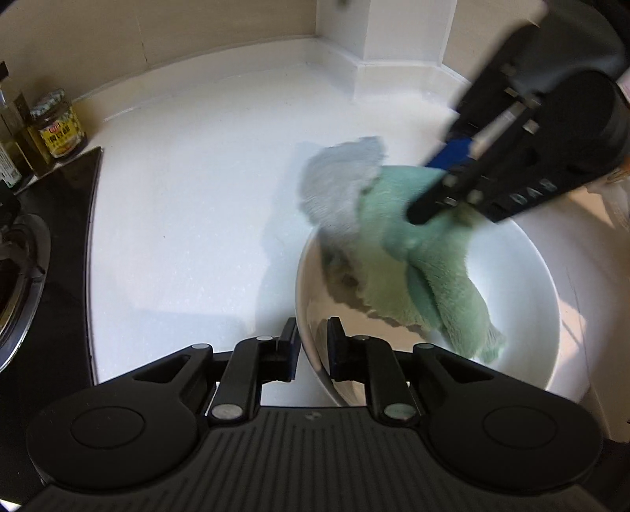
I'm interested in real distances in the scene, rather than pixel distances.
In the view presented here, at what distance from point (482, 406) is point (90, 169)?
420 mm

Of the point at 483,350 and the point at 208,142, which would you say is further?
the point at 208,142

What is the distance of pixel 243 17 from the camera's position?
1.108 ft

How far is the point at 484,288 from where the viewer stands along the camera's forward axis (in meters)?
0.20

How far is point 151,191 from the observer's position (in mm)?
268

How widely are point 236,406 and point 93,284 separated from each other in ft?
0.77

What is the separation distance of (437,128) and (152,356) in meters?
0.41

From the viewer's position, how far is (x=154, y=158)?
295mm

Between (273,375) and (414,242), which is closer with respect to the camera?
(273,375)

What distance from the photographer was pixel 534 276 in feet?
0.54

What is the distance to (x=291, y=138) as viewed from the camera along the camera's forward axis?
1.032 feet

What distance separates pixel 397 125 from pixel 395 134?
0.03 meters

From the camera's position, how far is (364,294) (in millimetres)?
190

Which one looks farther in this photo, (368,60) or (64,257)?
(368,60)

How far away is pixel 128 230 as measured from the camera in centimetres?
24.0

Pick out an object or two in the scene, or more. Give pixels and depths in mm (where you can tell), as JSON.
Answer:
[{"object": "black gas hob", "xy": [23, 256]}, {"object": "yellow-labelled jar", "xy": [59, 126]}, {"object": "white bowl", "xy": [523, 275], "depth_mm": 172}, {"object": "white counter", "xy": [189, 204], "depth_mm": 258}]

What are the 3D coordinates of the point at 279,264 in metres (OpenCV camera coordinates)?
(-0.028, 0.004, 0.229)

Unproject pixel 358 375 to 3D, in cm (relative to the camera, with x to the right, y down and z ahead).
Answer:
(1.5, 4.2, 10.0)
